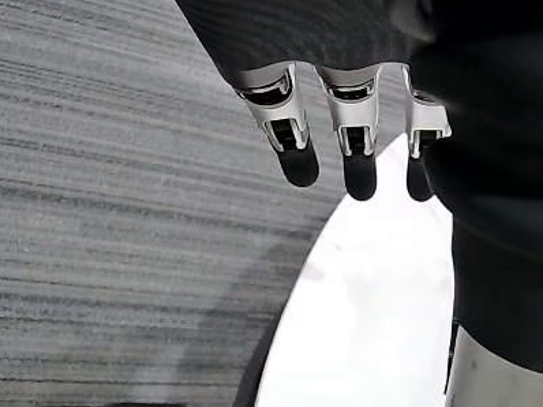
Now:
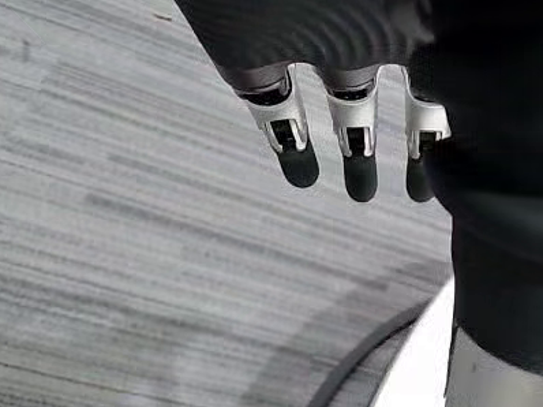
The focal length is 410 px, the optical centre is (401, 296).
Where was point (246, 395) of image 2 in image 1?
[182, 363]
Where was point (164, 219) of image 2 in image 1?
[54, 196]
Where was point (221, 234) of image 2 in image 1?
[122, 204]
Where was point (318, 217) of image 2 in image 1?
[225, 174]
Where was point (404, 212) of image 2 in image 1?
hidden
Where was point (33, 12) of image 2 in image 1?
out of view
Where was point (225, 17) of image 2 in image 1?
on the gripper
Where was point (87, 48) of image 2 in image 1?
out of view
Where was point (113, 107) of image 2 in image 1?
out of view
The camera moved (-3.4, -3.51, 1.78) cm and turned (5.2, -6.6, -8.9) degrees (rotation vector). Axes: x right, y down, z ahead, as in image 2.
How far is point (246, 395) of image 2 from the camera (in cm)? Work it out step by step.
In image 1: (182, 363)
Lens distortion: small
Corrected for the turn = (182, 363) rotated by (-5.2, 6.6, 8.9) degrees = (227, 367)
Disparity in y = 367 - 395 = -28 px
Pixels from centre = 367 - 296 = 71 px
Depth = (focal length × move down - pixels from centre × move ahead) / disparity = (410 × (-3.51) - 71 × 1.78) / (-28) = (-1439.1 - 126.38) / (-28) = -1565.48 / (-28) = 55.9 cm
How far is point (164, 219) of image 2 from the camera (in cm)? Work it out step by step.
In image 1: (54, 196)
Lens distortion: small
Corrected for the turn = (54, 196) rotated by (-5.2, 6.6, 8.9) degrees = (149, 198)
Disparity in y = 198 - 219 = -21 px
Pixels from centre = 198 - 296 = -98 px
Depth = (focal length × move down - pixels from centre × move ahead) / disparity = (410 × (-3.51) - (-98) × 1.78) / (-21) = (-1439.1 - (-174.44)) / (-21) = -1264.66 / (-21) = 60.2 cm
